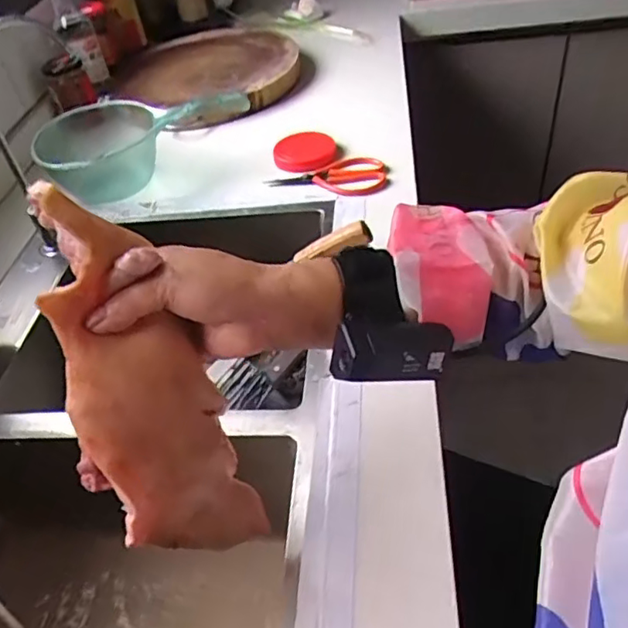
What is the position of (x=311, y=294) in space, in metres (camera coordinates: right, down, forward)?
(-0.002, -0.012, 0.344)

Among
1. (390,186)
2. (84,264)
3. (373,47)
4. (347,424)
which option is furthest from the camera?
(373,47)

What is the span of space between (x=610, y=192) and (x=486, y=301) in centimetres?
9.9

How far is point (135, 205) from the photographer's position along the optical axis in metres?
0.789

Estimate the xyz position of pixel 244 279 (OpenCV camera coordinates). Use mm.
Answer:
(-40, -20, 333)

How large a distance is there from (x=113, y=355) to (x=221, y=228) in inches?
17.36

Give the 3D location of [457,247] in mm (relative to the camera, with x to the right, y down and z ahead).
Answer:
(88, -41, 356)

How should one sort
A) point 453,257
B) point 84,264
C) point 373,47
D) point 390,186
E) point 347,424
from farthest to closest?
point 373,47 → point 390,186 → point 347,424 → point 453,257 → point 84,264

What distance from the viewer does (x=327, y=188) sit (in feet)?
2.465

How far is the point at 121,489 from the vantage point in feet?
1.114

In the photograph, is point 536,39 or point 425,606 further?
point 536,39

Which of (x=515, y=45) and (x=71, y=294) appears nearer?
(x=71, y=294)

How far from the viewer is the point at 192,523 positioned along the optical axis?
1.244 feet

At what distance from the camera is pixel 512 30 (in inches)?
46.01

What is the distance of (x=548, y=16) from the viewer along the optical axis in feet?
3.729

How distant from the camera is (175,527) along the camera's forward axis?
1.223ft

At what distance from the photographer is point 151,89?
1145mm

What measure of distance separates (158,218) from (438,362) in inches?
20.87

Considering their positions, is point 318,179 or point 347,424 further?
point 318,179

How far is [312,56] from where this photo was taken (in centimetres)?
115.4

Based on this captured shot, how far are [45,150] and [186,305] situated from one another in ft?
2.333

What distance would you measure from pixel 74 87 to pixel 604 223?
953 mm

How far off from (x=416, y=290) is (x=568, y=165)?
1.218m
